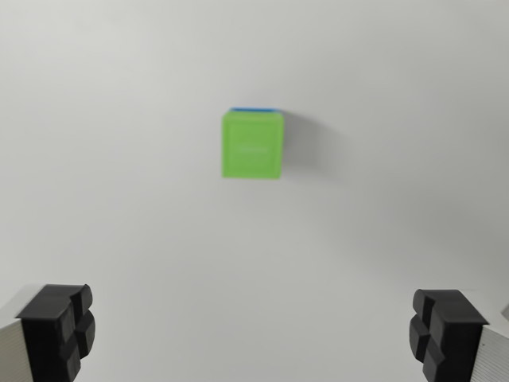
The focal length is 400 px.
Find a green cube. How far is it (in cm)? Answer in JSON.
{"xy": [253, 131], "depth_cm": 35.2}
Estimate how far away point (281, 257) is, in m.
0.498
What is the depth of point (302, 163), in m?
0.466
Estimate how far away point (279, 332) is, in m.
0.527
